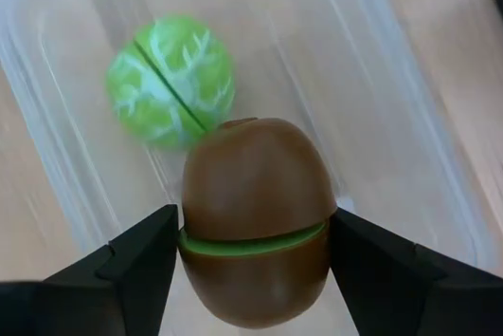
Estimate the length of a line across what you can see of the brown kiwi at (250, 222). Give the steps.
True size ≈ 4.4 cm
Edges: (184, 220), (329, 225)
Size in the image = √((329 − 184)² + (225 − 220)²) = 145 px
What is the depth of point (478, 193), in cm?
15.4
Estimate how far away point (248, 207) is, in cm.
8.4
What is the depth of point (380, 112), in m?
0.153
